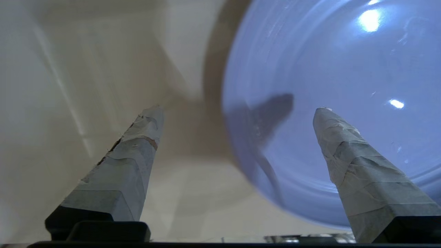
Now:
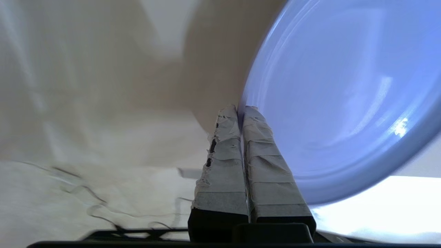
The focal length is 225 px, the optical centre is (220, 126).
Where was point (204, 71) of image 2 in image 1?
[189, 155]
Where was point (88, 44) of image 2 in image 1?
[70, 148]
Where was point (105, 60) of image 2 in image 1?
[89, 159]
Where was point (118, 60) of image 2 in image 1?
[101, 158]
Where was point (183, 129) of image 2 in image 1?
[182, 212]
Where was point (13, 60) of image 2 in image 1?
[9, 171]
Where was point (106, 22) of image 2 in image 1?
[82, 126]
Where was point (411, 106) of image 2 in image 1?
out of view
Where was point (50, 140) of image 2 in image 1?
hidden
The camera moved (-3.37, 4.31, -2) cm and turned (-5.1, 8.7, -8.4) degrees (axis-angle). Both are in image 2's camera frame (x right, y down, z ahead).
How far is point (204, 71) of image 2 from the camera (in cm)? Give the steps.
In image 1: (189, 155)
Lens distortion: small
Without the rotation = (189, 155) rotated by (5.1, -8.7, 8.4) degrees = (151, 128)
Parallax in y = 128 - 71 = 57 px
Pixels from centre = 128 - 126 = 2 px
Depth = (focal length * move down - pixels from centre * move ahead) / parallax = (225 * 4.31 - 2 * (-2)) / 57 = (969.75 - (-4)) / 57 = 973.75 / 57 = 17.1 cm
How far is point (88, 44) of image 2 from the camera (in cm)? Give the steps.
In image 1: (70, 148)
Lens distortion: small
Without the rotation = (70, 148) rotated by (5.1, -8.7, 8.4) degrees = (14, 102)
Parallax in x = 14 - 88 = -74 px
Pixels from centre = 14 - 220 = -206 px
Depth = (focal length * move right - pixels from centre * move ahead) / parallax = (225 * (-3.37) - (-206) * (-2)) / (-74) = (-758.25 - 412) / (-74) = -1170.25 / (-74) = 15.8 cm
